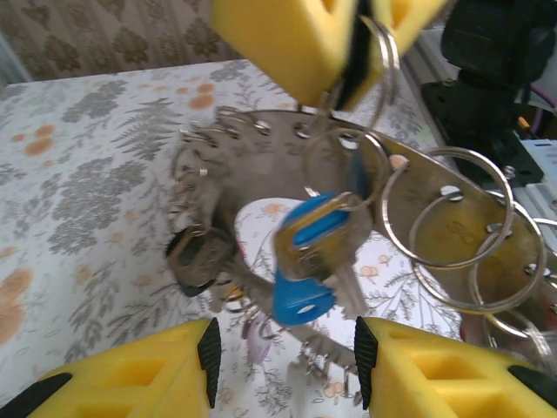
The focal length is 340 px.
Input: If the black-headed key near column 198, row 256 were packed so it is in the same image column as the blue-headed key near column 305, row 292, would that mean pushing it right?
Output: Yes
Input: If you number the objects in this photo along a horizontal line so that the black-headed key near column 198, row 256 gets a smaller number than the blue-headed key near column 305, row 292, do you start counting from the left or right?
Output: Left
